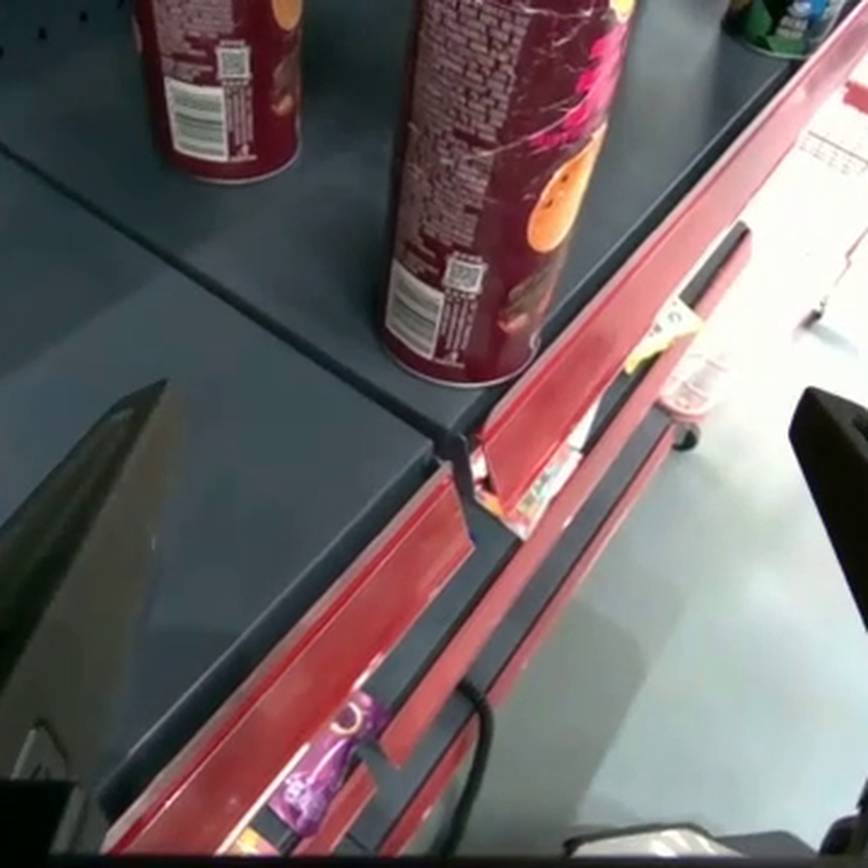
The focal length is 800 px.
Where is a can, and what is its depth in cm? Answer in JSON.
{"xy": [517, 59], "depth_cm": 21.4}
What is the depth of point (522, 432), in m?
0.321
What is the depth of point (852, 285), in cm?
177.1
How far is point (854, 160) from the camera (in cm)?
105.3
